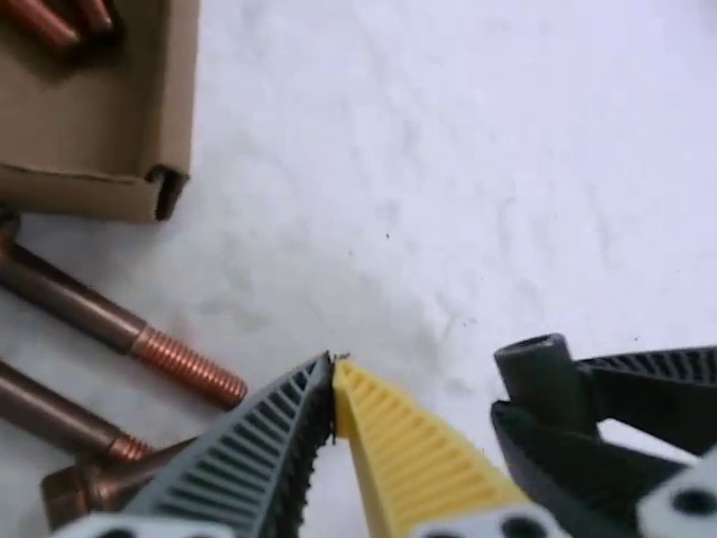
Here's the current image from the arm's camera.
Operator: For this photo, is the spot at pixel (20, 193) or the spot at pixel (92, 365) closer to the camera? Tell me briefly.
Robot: The spot at pixel (20, 193) sits closer.
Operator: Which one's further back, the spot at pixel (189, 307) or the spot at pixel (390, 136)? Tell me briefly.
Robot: It would be the spot at pixel (390, 136).
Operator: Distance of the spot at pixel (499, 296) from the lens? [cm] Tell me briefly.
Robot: Somewhere near 18 cm.
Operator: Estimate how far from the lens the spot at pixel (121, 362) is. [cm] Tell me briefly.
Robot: It's roughly 13 cm from the lens.
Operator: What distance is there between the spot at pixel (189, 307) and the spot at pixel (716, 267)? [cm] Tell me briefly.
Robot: My estimate is 23 cm.
